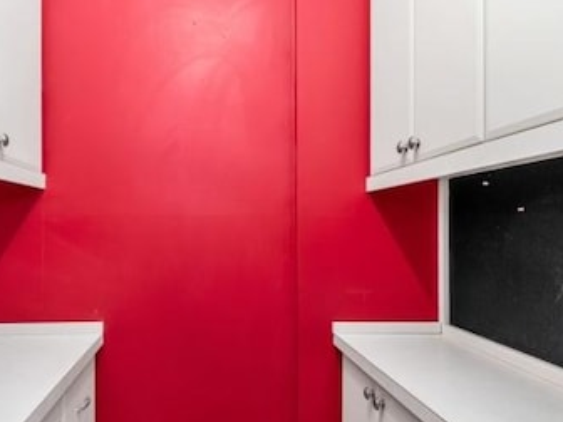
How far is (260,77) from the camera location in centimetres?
202

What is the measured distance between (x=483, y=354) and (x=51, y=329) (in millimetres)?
1581

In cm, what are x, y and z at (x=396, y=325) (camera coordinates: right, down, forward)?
(45, 46, 202)

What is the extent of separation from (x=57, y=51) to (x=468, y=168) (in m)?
1.56

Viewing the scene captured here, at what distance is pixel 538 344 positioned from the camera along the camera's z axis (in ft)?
4.94

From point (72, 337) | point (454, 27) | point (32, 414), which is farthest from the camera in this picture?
point (72, 337)

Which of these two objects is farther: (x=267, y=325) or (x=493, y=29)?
(x=267, y=325)

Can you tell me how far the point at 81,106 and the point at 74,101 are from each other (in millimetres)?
33

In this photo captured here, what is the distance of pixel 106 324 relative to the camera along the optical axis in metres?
1.89

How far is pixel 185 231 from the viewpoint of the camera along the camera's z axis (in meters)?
1.95

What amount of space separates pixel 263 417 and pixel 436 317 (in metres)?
0.81

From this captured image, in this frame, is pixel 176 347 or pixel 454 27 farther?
pixel 176 347

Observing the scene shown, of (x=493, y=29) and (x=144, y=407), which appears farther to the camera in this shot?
(x=144, y=407)

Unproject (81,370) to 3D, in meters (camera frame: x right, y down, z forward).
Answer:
(-0.67, 0.54, 1.58)

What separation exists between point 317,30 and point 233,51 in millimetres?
342

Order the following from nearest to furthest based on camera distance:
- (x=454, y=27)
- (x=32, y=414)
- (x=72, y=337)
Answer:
(x=32, y=414) → (x=454, y=27) → (x=72, y=337)

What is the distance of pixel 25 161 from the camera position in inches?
64.6

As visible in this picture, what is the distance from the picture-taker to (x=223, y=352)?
6.46 ft

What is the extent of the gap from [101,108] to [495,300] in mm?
1611

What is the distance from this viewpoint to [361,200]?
2.03 meters

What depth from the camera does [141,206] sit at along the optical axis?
193 cm

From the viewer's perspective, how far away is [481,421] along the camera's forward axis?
1121 millimetres

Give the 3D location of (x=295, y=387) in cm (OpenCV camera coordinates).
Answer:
(5, 72, 200)
